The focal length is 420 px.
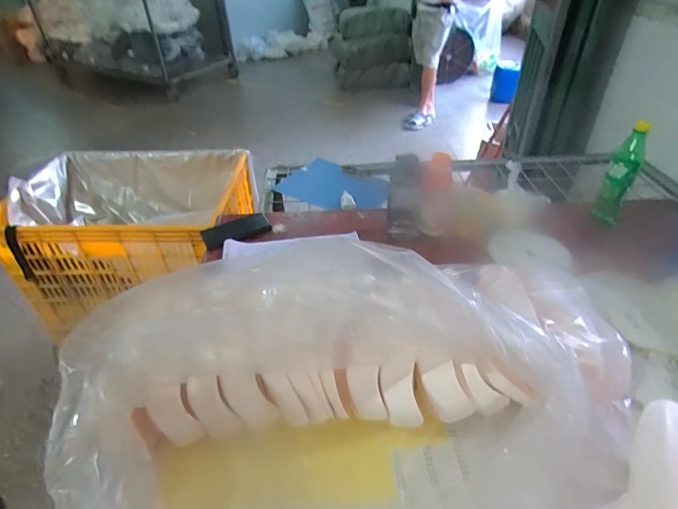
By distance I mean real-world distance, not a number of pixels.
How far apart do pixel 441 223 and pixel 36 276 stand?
4.006 feet

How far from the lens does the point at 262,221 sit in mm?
1052

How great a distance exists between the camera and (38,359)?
1909 mm

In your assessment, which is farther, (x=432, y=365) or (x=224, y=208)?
(x=224, y=208)

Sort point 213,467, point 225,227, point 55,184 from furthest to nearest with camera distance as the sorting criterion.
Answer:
point 55,184 → point 225,227 → point 213,467

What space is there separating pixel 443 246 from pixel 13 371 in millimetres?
2033

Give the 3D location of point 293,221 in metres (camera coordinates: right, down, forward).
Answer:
(-0.121, -0.087, 1.097)

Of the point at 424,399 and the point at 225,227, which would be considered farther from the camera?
the point at 225,227

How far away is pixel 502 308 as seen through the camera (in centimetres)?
56.4

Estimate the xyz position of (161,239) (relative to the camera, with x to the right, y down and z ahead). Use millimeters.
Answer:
(-503, -41, 1172)

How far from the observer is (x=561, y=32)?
138.8 centimetres

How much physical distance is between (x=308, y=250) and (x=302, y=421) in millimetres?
249

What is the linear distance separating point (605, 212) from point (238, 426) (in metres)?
0.980

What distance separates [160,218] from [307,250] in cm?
90.0

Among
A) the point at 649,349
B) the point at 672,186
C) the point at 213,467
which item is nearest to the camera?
the point at 213,467

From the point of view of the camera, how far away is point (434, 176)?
0.932 metres

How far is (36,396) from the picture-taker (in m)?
1.769

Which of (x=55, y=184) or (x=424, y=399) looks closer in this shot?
(x=424, y=399)

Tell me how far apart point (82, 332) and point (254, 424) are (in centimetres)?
26.8

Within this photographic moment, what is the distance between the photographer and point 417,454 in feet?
1.919

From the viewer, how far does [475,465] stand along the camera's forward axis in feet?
1.757

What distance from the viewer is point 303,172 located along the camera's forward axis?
51.33 inches

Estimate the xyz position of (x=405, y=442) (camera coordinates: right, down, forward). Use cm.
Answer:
(9.7, 27.1, 60.2)
